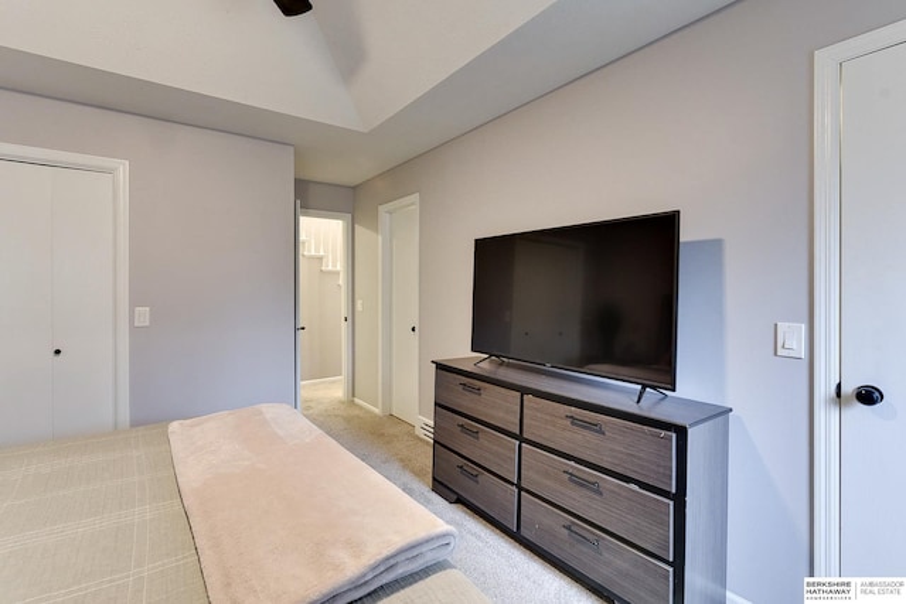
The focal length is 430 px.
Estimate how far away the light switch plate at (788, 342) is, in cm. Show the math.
Edges: (790, 322), (790, 358)
True size: about 13.3 cm
Size in the image = 358 - 322 = 36 px
Depth = focal length * true size / size in the image = 430 * 13.3 / 36 = 158.9 cm
